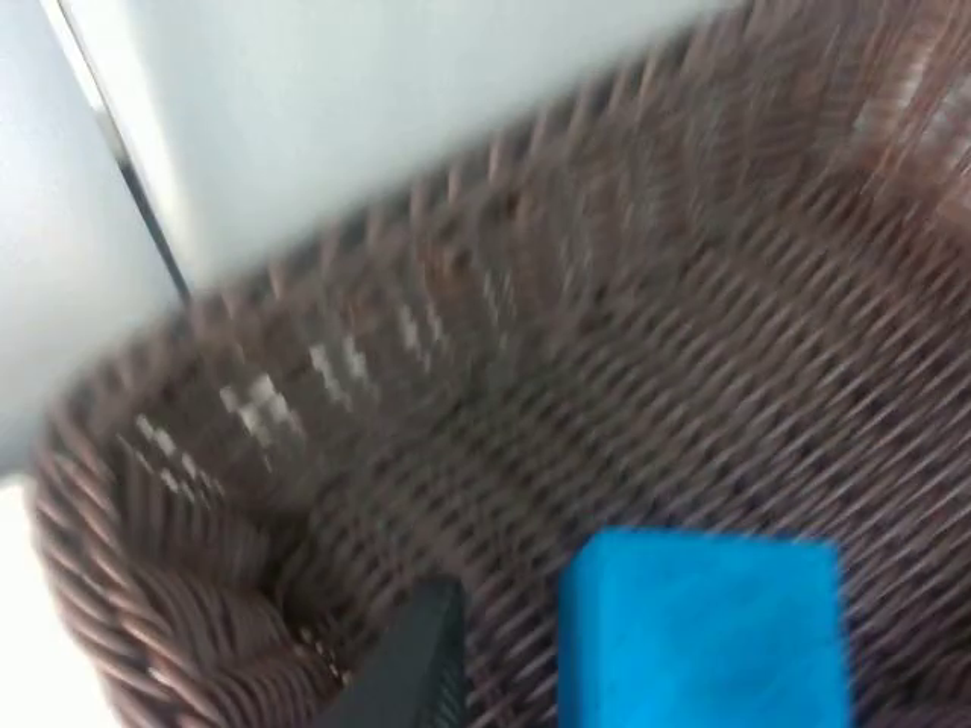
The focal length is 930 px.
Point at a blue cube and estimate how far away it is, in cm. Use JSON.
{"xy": [692, 630], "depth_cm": 18.0}
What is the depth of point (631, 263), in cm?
26.5
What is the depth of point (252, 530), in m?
0.233
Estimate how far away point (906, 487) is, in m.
0.252
